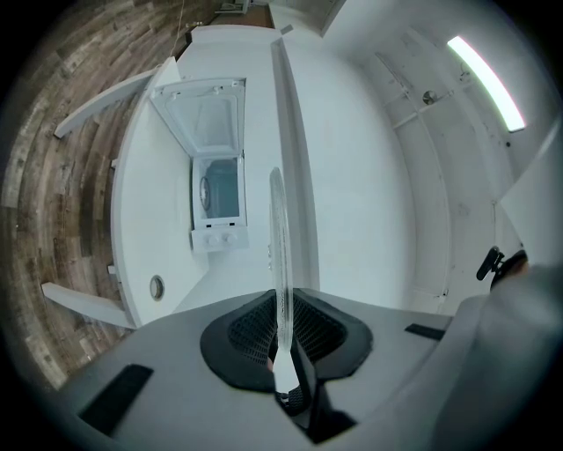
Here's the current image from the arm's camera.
The vector from the surface at (170,156) to the surface at (237,163) has a length of 29.0cm.
The depth of the surface at (386,135) is 130.4cm.
Depth-wise, of the surface at (170,156) and the surface at (332,303), the nearer is the surface at (332,303).
